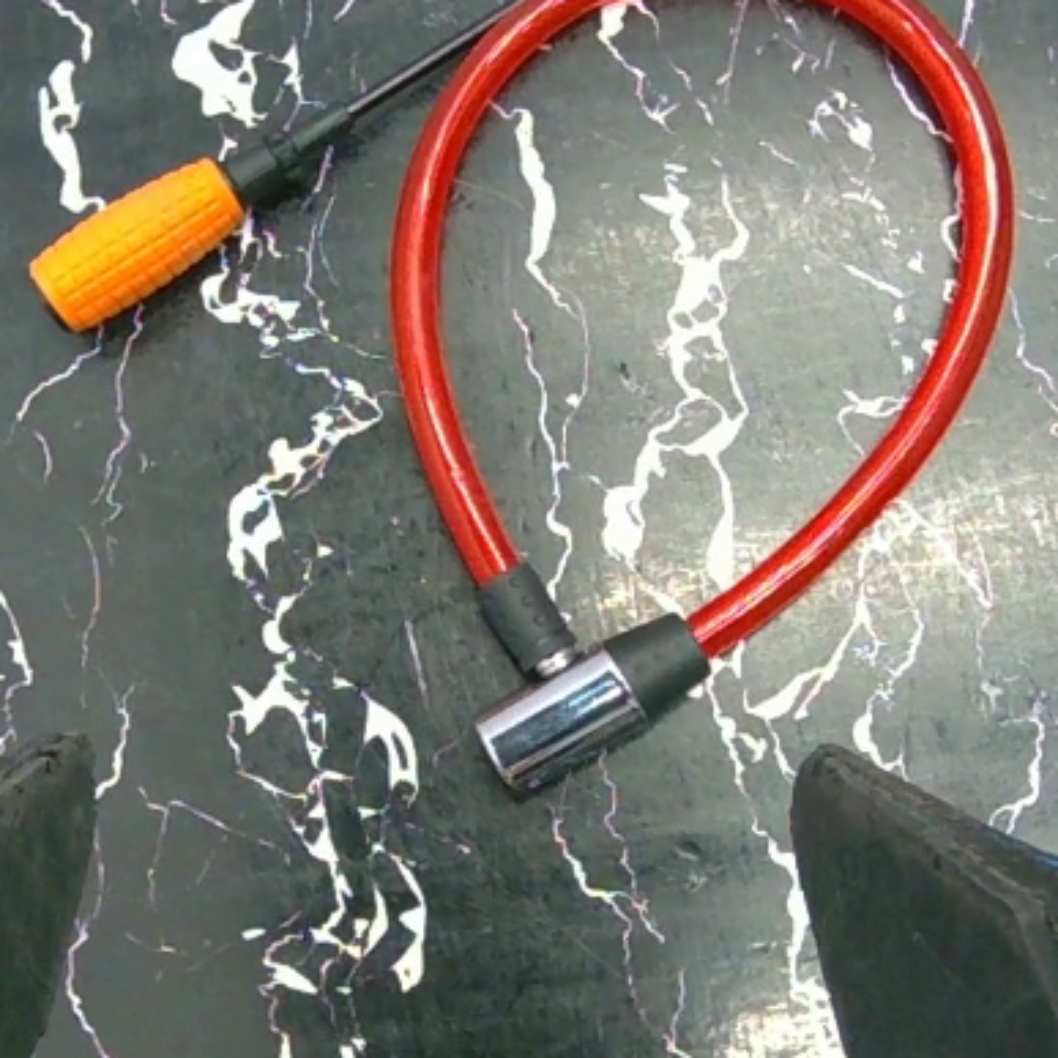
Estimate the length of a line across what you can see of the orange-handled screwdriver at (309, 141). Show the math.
True span ≈ 14.8 cm
Edges: (48, 298), (474, 42)
Span in pixels = √((474 − 48)² + (298 − 42)²) = 497 px
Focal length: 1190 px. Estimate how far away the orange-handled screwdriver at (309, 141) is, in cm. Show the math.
Depth = focal length × true span / span in pixels = 1190 × 14.8 / 497 = 35.4 cm
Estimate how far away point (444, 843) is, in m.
0.32
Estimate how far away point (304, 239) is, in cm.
35.3
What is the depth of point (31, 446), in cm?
35.7
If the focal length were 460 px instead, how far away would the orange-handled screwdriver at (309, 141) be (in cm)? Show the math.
Depth = focal length × true span / span in pixels = 460 × 14.8 / 497 = 13.7 cm
